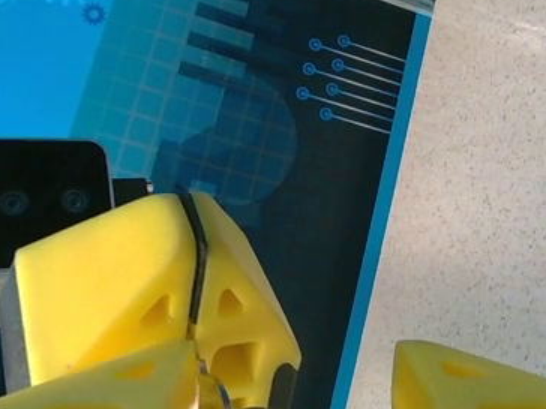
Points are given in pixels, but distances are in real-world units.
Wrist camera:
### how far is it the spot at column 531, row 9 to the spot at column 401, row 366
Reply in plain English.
Approximately 52.9 centimeters.

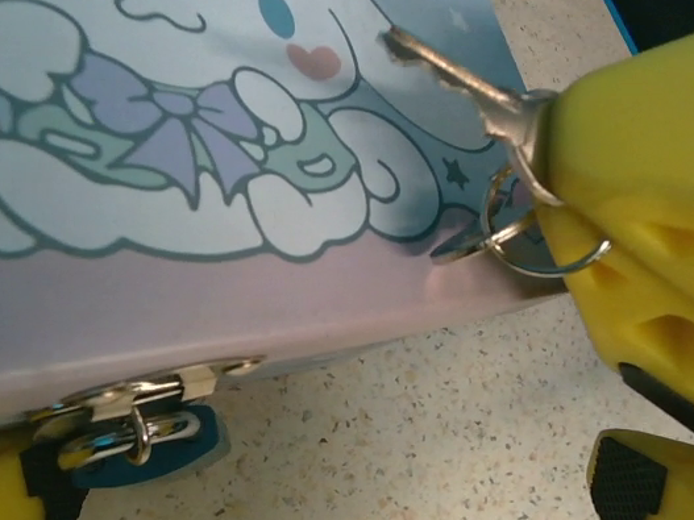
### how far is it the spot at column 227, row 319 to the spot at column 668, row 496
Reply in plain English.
Approximately 6.8 centimeters.

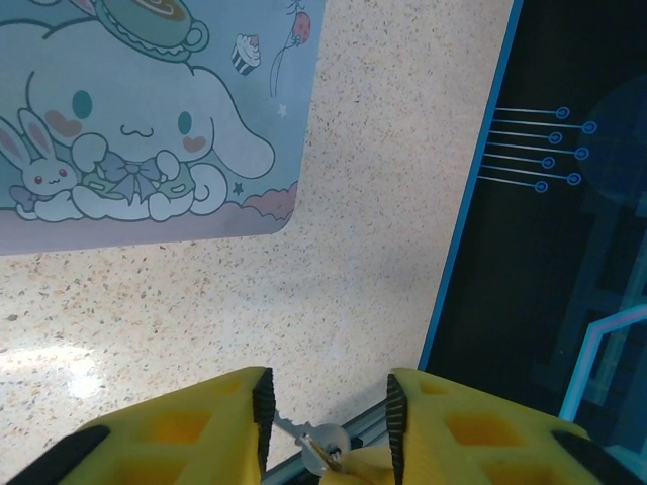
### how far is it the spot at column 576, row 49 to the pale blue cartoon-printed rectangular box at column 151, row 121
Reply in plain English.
Approximately 65.2 centimeters.

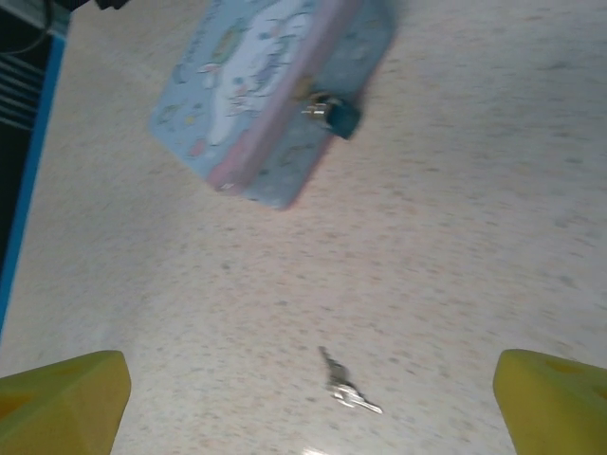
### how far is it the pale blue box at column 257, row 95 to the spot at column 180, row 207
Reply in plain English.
Approximately 18.6 centimeters.

